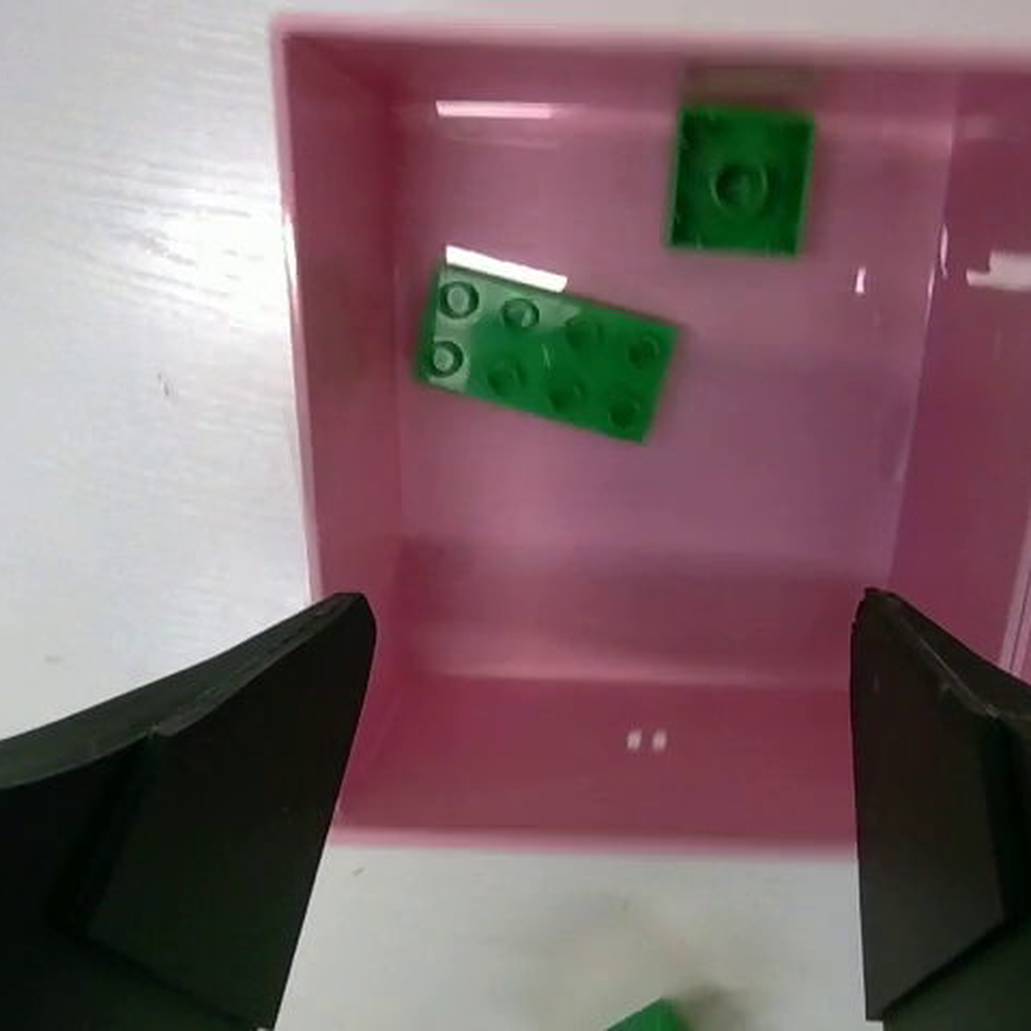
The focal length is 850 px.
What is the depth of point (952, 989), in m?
0.088
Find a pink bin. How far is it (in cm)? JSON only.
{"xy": [1006, 407], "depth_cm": 18.0}
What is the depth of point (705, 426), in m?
0.233
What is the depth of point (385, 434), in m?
0.220
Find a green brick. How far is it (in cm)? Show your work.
Pixel: (581, 364)
Edges: (425, 319), (663, 385)
Size in pixels = √((663 - 425)² + (385 - 319)²) = 247 px
Actual size ≈ 6.3 cm
Depth = focal length × actual size / size in pixels = 850 × 6.3 / 247 = 21.7 cm
